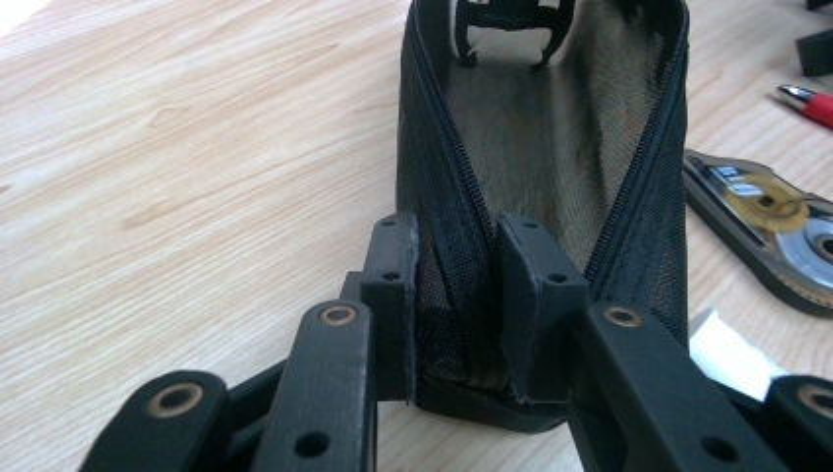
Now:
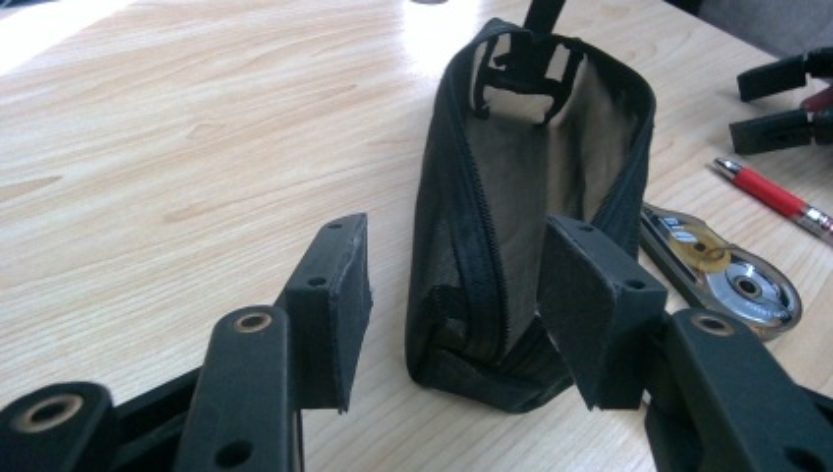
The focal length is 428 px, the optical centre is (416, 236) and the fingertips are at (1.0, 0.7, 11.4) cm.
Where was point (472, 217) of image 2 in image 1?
[456, 203]
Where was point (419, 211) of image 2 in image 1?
[401, 197]
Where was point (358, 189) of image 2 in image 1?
[343, 168]
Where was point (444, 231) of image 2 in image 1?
[426, 227]
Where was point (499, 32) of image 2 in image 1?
out of view
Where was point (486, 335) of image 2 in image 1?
[491, 362]
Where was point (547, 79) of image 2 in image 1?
[541, 7]
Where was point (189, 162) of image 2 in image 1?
[150, 154]
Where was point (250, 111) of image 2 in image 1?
[218, 87]
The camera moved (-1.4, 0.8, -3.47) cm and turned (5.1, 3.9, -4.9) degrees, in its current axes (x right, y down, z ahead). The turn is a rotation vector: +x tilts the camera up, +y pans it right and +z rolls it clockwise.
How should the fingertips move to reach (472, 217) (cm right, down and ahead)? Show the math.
In image 1: (456, 203)
Lens distortion: small
Without the rotation = (456, 203) rotated by (-5.1, -3.9, 4.9) degrees = (428, 243)
Parallax in x = 428 − 472 = -44 px
Pixels from centre = 428 − 416 = 12 px
Depth = (focal length × move right − pixels from centre × move ahead) ÷ parallax = (428 × (-1.4) − 12 × (-3.47)) ÷ (-44) = (-599.2 − (-41.64)) ÷ (-44) = -557.56 ÷ (-44) = 12.7 cm
Right of the camera = (x − centre x) × depth ÷ focal length = (472 − 416) × 12.7 ÷ 428 = 1.7 cm
Down from the camera = (y − centre y) × depth ÷ focal length = (217 − 236) × 12.7 ÷ 428 = -0.6 cm
Offset = (right, down, depth) − fingertips = (1.7, -0.6, 12.7) − (1.0, 0.7, 11.4) = (0.7, -1.3, 1.3) cm
Would the fingertips close on that exact spot? no
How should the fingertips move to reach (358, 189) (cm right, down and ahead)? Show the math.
In image 1: (343, 168)
Lens distortion: small
Without the rotation = (343, 168) rotated by (-5.1, -3.9, 4.9) degrees = (318, 199)
Parallax in x = 318 − 358 = -40 px
Pixels from centre = 318 − 416 = -98 px
Depth = (focal length × move right − pixels from centre × move ahead) ÷ parallax = (428 × (-1.4) − (-98) × (-3.47)) ÷ (-40) = (-599.2 − 340.06) ÷ (-40) = -939.26 ÷ (-40) = 23.5 cm
Right of the camera = (x − centre x) × depth ÷ focal length = (358 − 416) × 23.5 ÷ 428 = -3.2 cm
Down from the camera = (y − centre y) × depth ÷ focal length = (189 − 236) × 23.5 ÷ 428 = -2.6 cm
Offset = (right, down, depth) − fingertips = (-3.2, -2.6, 23.5) − (1.0, 0.7, 11.4) = (-4.2, -3.3, 12.1) cm
Would the fingertips close on that exact spot? no
